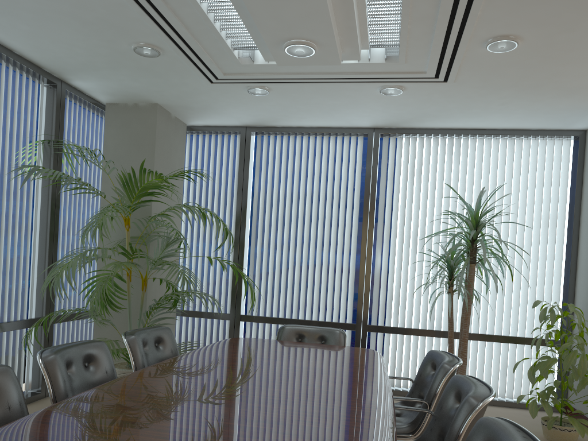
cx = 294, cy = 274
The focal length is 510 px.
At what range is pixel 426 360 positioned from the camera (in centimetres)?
372

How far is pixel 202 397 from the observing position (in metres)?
2.46

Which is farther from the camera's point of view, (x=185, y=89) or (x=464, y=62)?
(x=185, y=89)

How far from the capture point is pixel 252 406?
7.75 ft

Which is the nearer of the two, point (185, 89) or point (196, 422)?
point (196, 422)

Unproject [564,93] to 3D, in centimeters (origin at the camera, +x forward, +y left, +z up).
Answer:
(437, -234, 156)

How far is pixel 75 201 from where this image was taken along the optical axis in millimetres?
5387

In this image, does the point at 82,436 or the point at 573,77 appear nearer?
the point at 82,436

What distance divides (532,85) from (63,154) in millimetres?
4444

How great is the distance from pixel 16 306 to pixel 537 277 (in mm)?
5334

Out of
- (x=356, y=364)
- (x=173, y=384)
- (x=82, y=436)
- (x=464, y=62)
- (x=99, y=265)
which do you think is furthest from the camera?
(x=99, y=265)

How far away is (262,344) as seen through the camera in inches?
164

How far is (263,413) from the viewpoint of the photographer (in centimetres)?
226

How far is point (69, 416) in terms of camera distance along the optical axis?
2.06m

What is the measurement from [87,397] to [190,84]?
3.34 metres

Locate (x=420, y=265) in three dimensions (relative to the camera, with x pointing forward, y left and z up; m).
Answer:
(5.82, -1.45, 0.11)

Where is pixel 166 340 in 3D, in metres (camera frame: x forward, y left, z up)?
(4.05, 1.02, -0.53)

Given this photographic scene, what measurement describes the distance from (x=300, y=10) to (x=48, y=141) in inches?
117

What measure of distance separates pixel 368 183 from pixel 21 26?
363cm

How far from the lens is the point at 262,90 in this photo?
4691 millimetres

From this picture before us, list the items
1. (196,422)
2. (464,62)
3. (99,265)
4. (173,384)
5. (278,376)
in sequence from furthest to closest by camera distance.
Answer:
(99,265) > (464,62) > (278,376) > (173,384) > (196,422)

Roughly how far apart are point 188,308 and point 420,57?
157 inches

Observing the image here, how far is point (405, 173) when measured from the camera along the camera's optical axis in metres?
5.84
